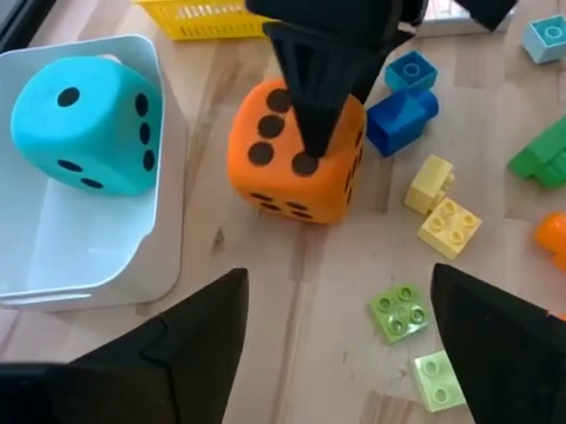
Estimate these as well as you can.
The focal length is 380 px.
If a crop box centered on the blue block at <551, 34> were slid until it was centered on the small green block at <399, 311>, would it slide left or right?
A: right B: left
B
If the robot finishes with the small green block at <399, 311> and moves on to the orange die at <296, 184>, is its sideways motion in the image to the left or right?
A: left B: right
A
If the teal die at <86, 111> were knocked directly away from the blue block at <551, 34>, would it slide toward the left or right edge of the picture?
A: left B: right
A
If a tool must reach the orange die at <296, 184> from the side not facing the teal die at <86, 111>, is that left or right, from the camera's view?
A: left B: right
B
